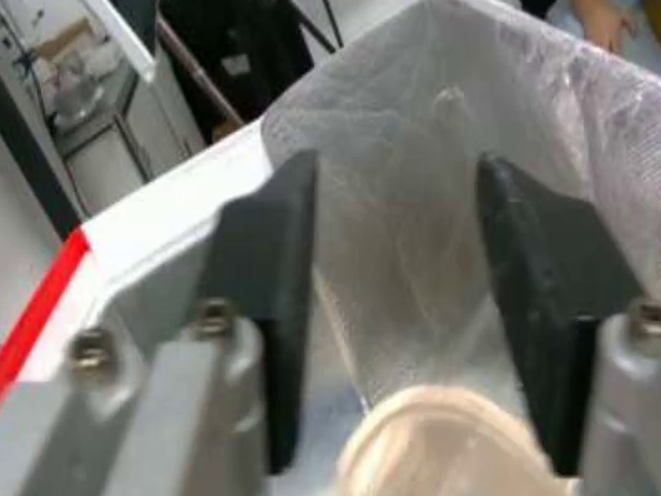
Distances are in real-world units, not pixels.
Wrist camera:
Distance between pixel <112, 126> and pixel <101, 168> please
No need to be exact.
About 0.09 metres, straight-line.

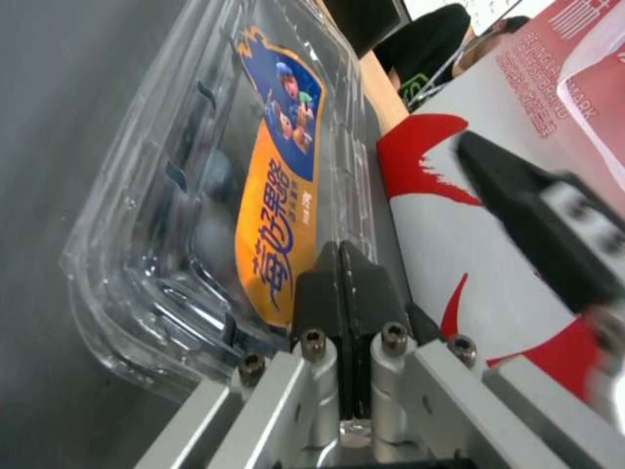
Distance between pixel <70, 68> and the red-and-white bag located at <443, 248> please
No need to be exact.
About 0.27 metres, straight-line.

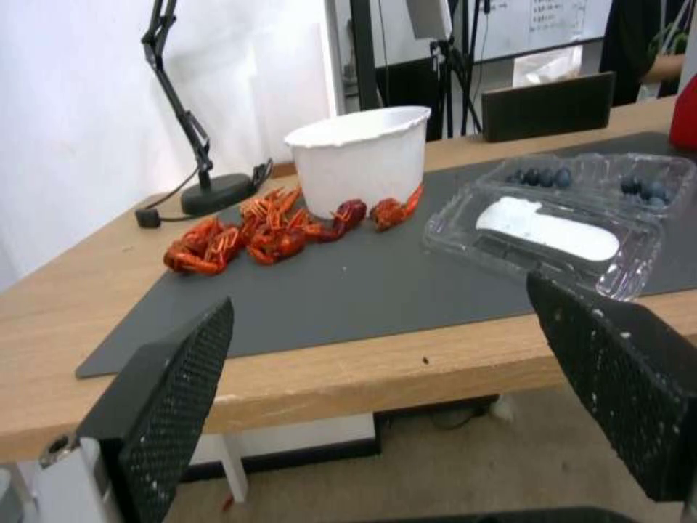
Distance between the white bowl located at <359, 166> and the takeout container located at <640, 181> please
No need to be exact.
About 0.31 metres, straight-line.

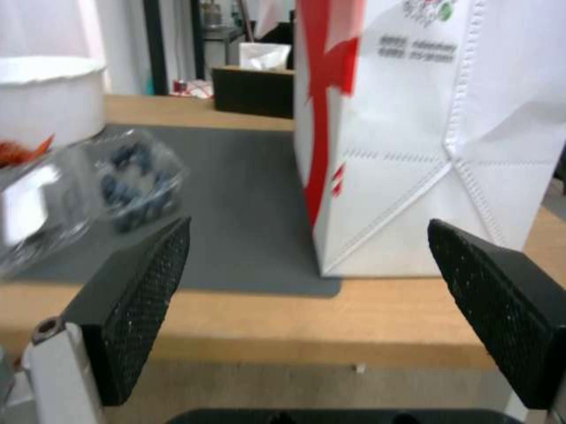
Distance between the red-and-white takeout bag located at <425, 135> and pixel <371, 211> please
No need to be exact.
About 0.06 metres, straight-line.

